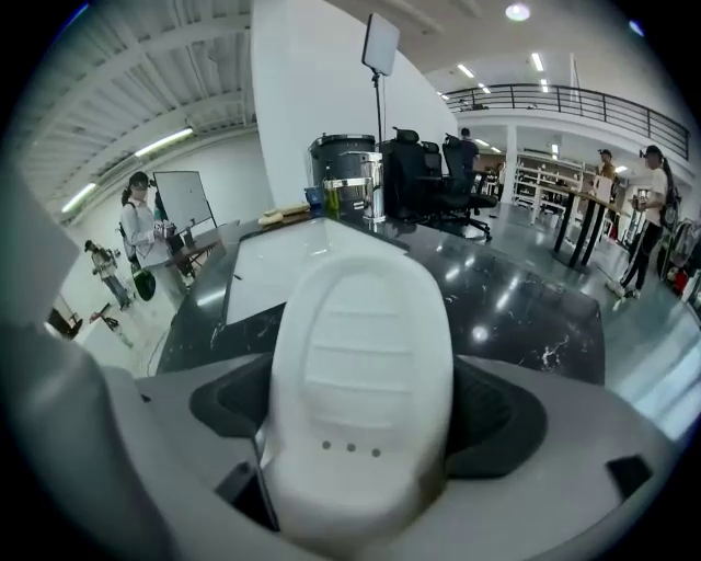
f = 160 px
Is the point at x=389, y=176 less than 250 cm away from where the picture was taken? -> Yes
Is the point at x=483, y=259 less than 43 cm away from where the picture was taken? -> Yes
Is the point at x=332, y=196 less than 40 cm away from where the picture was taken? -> No
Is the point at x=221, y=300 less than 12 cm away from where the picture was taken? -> No
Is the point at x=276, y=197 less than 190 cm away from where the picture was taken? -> Yes
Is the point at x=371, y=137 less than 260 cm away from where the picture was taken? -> Yes
